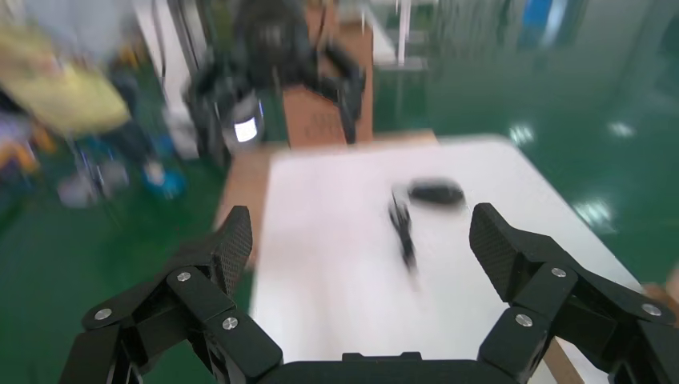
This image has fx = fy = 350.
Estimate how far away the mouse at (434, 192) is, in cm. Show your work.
Actual size ≈ 9.9 cm
Endpoints: (408, 192), (463, 192)
Size in pixels = 463 - 408 = 55 px
Depth = focal length · actual size / size in pixels = 350 · 9.9 / 55 = 63.0 cm
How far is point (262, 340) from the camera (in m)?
0.075
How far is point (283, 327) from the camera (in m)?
0.449
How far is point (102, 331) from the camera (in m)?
0.080
